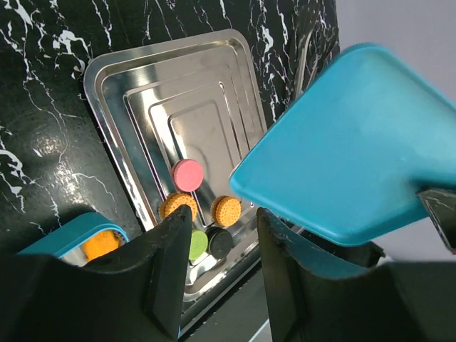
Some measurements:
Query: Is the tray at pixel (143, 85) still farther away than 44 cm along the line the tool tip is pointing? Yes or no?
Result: No
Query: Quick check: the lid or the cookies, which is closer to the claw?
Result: lid
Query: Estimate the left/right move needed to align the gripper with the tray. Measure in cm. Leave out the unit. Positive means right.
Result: -10
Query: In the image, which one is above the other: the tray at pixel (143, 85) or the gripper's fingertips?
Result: The tray at pixel (143, 85)
